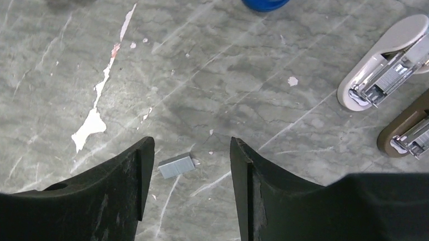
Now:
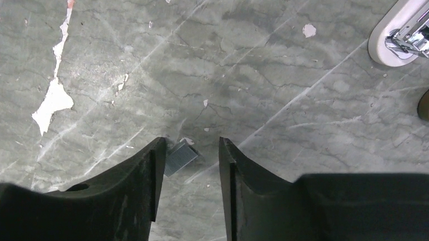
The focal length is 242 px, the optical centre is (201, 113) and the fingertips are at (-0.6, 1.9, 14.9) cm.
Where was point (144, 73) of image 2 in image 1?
[164, 107]
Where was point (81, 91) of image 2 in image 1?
[113, 119]
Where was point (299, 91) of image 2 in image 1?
[285, 126]
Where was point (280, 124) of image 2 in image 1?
[269, 150]
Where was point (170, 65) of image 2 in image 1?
[185, 102]
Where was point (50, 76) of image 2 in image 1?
[90, 107]
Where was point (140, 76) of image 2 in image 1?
[161, 110]
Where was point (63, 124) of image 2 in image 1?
[95, 144]
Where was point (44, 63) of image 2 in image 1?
[87, 96]
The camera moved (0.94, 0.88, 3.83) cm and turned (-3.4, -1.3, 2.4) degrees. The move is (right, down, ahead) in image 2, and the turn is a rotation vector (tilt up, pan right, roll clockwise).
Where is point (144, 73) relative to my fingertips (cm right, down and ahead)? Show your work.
In image 1: (164, 107)
Lens distortion: small
With the camera's turn undone = (164, 107) rotated by (3.4, 1.3, -2.4) degrees = (169, 94)
Parallax in x = 169 - 144 = 25 px
Pixels from centre = 169 - 201 = -32 px
Depth = (focal length × move right - pixels from centre × move ahead) / parallax = (242 × 0.94 - (-32) × 3.83) / 25 = (227.48 - (-122.56)) / 25 = 350.04 / 25 = 14.0 cm
Right of the camera = (x - centre x) × depth / focal length = (144 - 201) × 14.0 / 242 = -3.3 cm
Down from the camera = (y - centre y) × depth / focal length = (73 - 113) × 14.0 / 242 = -2.3 cm
Offset = (right, down, depth) - fingertips = (-3.3, -2.3, 14.0) - (-0.6, 1.9, 14.9) = (-2.7, -4.2, -0.9) cm
Between the fingers? no
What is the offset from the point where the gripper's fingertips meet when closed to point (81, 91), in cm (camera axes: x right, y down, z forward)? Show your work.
In image 1: (113, 119)
Lens distortion: small
With the camera's turn undone = (113, 119) rotated by (3.4, 1.3, -2.4) degrees = (119, 108)
Parallax in x = 119 - 81 = 38 px
Pixels from centre = 119 - 201 = -82 px
Depth = (focal length × move right - pixels from centre × move ahead) / parallax = (242 × 0.94 - (-82) × 3.83) / 38 = (227.48 - (-314.06)) / 38 = 541.54 / 38 = 14.3 cm
Right of the camera = (x - centre x) × depth / focal length = (81 - 201) × 14.3 / 242 = -7.1 cm
Down from the camera = (y - centre y) × depth / focal length = (91 - 113) × 14.3 / 242 = -1.3 cm
Offset = (right, down, depth) - fingertips = (-7.1, -1.3, 14.3) - (-0.6, 1.9, 14.9) = (-6.5, -3.2, -0.6) cm
Between the fingers? no
